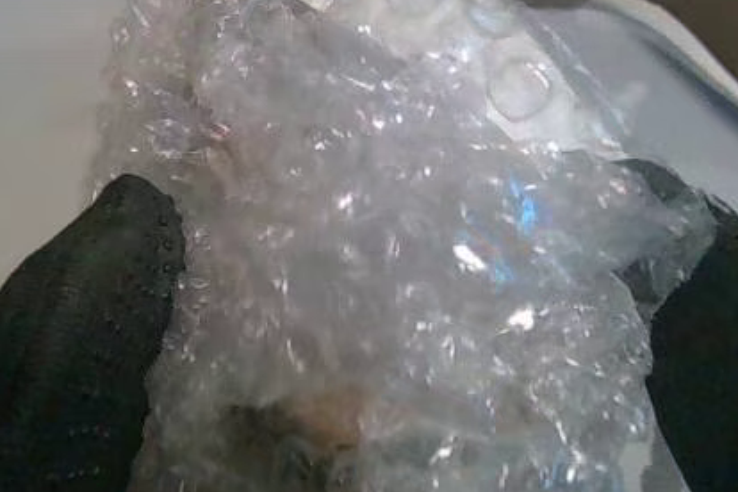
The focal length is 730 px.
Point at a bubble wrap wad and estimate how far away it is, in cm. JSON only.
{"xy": [398, 393], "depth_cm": 6.9}
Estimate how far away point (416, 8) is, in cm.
9.2
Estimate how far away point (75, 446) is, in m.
0.066
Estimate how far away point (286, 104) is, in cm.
8.4
